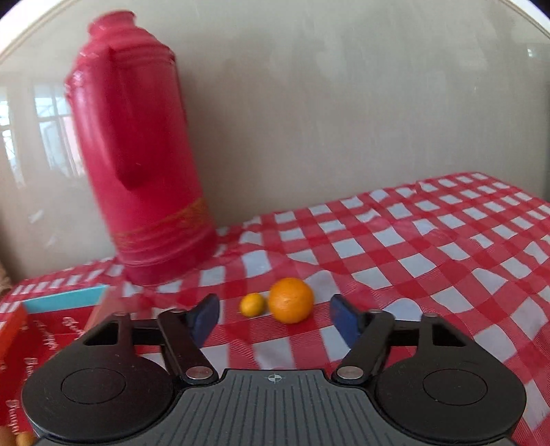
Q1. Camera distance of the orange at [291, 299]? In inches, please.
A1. 7.7 inches.

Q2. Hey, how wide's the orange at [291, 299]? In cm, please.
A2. 3.7 centimeters.

